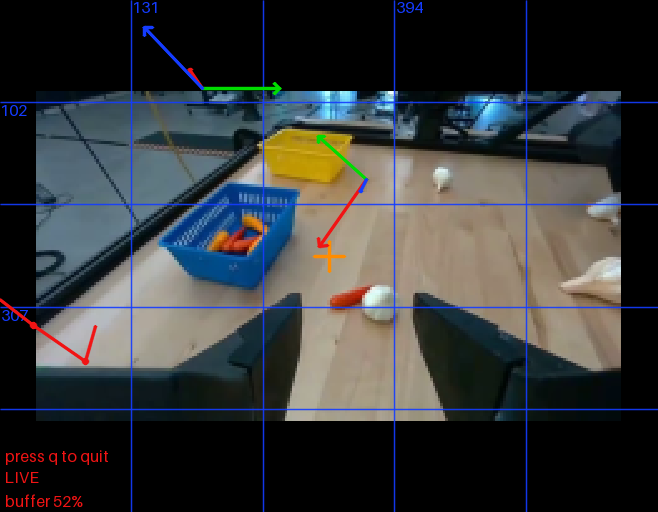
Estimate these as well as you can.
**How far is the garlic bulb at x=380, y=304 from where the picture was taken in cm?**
29.2 centimeters

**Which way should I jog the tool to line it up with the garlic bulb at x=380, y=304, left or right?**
right

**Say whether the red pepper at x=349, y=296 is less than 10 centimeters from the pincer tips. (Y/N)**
N

